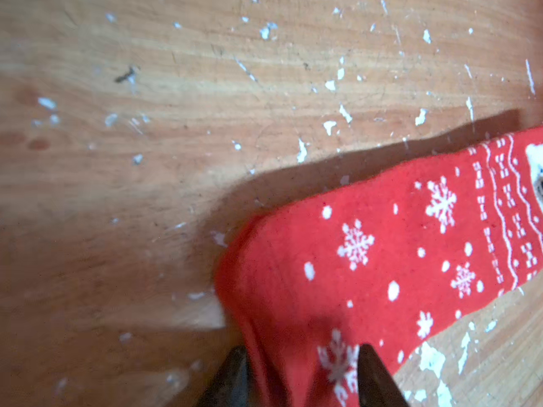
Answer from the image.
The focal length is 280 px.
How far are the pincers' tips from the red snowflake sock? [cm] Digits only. 5
